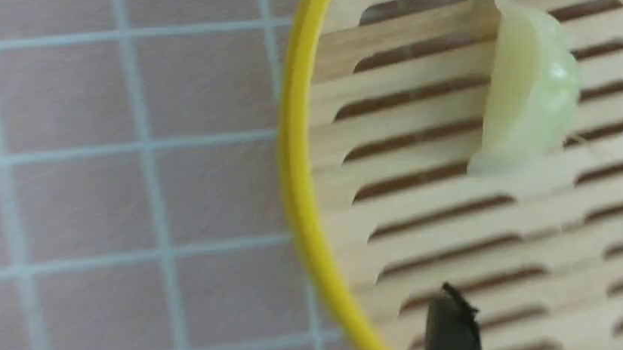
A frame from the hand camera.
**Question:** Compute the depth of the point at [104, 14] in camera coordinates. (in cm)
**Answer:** 22.4

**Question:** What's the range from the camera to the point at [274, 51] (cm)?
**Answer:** 22.8

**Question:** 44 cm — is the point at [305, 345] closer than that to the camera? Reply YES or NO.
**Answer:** YES.

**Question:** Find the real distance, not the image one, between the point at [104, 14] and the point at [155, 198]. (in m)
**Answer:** 0.061

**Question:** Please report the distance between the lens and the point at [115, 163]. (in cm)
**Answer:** 22.6

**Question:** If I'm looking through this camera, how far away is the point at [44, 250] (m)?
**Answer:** 0.226

